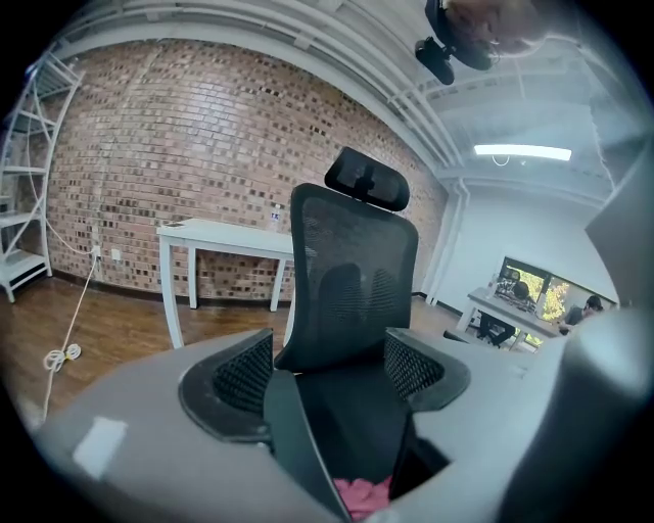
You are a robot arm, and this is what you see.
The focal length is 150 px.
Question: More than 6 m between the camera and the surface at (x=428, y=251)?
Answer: no

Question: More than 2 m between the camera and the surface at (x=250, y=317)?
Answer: no

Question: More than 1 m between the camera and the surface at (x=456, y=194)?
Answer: yes

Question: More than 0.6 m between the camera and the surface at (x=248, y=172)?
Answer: yes

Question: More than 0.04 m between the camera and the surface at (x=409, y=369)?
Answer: yes

